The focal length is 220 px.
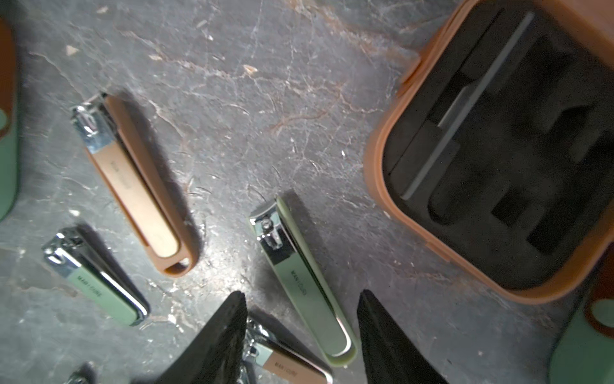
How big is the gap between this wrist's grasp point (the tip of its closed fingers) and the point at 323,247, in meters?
0.030

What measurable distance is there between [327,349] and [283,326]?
27 mm

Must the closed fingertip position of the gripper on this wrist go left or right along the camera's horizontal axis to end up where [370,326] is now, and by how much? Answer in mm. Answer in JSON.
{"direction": "right", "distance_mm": 26}

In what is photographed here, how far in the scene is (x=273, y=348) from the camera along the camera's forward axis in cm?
11.1

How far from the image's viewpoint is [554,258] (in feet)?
0.321

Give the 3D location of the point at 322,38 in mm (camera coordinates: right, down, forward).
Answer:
(10, -70, 109)

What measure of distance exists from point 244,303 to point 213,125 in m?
0.082

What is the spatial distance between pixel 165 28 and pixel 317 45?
7.7 cm

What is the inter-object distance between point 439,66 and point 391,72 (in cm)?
2.3

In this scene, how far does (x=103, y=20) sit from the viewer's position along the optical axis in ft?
0.355

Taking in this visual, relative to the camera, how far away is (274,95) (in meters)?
0.110

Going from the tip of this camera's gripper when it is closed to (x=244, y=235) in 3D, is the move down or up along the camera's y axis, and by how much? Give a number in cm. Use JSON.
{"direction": "up", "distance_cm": 2.7}

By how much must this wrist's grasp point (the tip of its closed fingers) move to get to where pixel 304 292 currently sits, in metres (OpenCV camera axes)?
(0.001, -0.001, 0.013)

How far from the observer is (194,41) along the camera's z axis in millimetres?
109

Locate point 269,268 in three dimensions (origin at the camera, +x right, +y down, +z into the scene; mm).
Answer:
(-17, 40, 114)

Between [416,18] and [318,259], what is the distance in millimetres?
125

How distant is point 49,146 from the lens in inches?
4.36

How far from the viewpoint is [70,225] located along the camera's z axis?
0.370ft

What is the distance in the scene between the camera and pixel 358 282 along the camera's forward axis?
114 millimetres

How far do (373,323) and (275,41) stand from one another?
4.93 inches

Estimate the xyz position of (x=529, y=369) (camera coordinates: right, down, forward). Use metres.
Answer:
(0.123, 0.092, 0.116)

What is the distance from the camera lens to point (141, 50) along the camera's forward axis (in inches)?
4.29
